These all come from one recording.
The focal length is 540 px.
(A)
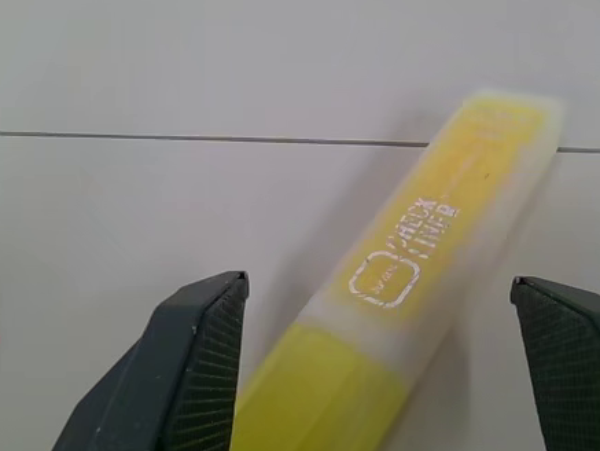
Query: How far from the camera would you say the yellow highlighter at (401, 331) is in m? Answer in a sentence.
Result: The scene depth at the yellow highlighter at (401, 331) is 0.105 meters.
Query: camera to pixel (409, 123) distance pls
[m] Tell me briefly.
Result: The depth of pixel (409, 123) is 0.166 meters.
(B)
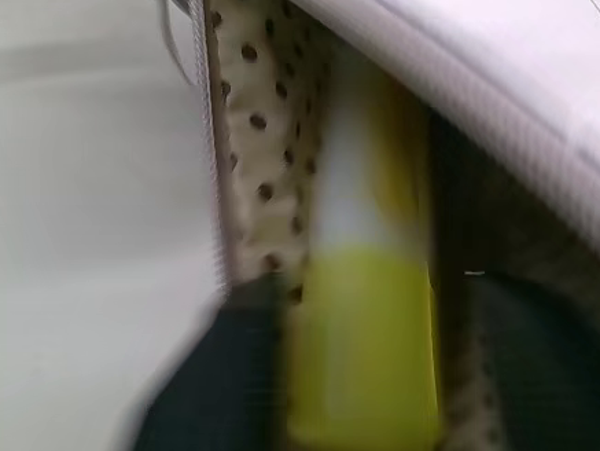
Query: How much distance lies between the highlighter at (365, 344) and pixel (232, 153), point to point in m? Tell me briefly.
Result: From the highlighter at (365, 344) to pixel (232, 153) it is 0.044 meters.
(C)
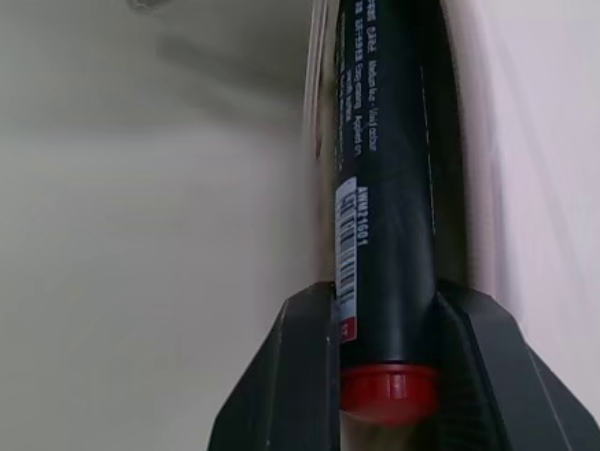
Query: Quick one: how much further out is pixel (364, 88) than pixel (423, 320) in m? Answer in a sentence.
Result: Pixel (364, 88) sits deeper in the scene than pixel (423, 320), by 0.024 meters.
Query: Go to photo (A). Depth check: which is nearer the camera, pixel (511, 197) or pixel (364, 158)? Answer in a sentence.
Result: Between pixel (364, 158) and pixel (511, 197), the nearer to the camera turns out to be pixel (511, 197).
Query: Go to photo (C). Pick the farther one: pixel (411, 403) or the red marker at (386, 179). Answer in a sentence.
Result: Comparing the red marker at (386, 179) and pixel (411, 403), the more distant object is the red marker at (386, 179).
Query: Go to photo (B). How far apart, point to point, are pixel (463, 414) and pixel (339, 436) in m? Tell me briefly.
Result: Between pixel (463, 414) and pixel (339, 436), the distance is 0.021 meters.
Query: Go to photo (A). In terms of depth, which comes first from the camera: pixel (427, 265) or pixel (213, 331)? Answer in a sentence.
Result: Between pixel (427, 265) and pixel (213, 331), the lens is nearest to pixel (213, 331).
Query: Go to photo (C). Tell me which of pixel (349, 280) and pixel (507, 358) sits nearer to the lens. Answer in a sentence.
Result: Looking at pixel (349, 280) and pixel (507, 358), what sits nearer the lens is pixel (507, 358).
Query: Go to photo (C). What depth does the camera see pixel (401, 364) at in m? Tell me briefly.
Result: The depth of pixel (401, 364) is 0.081 meters.
